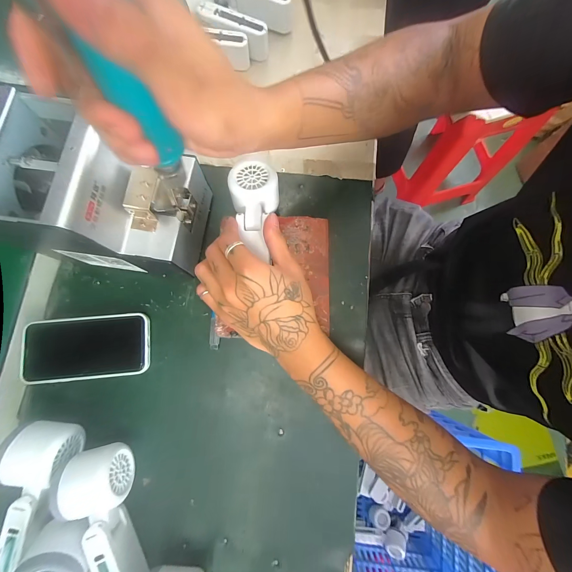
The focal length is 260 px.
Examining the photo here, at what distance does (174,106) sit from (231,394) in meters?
0.297

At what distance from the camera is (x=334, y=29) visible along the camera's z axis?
1.364 feet

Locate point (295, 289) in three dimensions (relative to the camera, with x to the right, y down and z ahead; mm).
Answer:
(9, 3, 251)

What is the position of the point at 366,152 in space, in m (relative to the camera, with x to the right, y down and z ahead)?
(0.113, -0.186, 0.371)

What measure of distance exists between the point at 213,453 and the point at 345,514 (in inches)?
6.45

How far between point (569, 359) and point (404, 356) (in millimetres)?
266

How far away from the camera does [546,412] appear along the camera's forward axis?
22.6 cm

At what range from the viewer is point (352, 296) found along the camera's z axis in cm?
34.1

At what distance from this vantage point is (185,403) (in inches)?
12.91

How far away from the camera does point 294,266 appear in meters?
0.269

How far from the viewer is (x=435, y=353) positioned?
16.82 inches

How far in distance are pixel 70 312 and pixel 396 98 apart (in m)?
0.446

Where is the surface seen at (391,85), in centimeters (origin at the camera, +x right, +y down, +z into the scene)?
(9.9, -18.8, 24.8)

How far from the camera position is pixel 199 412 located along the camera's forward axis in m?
0.328

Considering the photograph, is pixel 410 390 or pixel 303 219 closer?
pixel 303 219

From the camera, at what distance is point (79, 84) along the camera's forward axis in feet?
0.463

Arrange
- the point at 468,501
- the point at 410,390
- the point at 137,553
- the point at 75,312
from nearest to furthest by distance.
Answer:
the point at 468,501
the point at 137,553
the point at 75,312
the point at 410,390

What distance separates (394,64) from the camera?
0.800ft

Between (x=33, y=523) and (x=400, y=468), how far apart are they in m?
0.372

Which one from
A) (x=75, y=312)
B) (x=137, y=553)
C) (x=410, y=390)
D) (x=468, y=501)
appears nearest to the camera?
(x=468, y=501)

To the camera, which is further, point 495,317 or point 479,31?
point 495,317

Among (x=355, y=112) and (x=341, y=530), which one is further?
(x=341, y=530)

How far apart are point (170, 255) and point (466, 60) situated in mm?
337
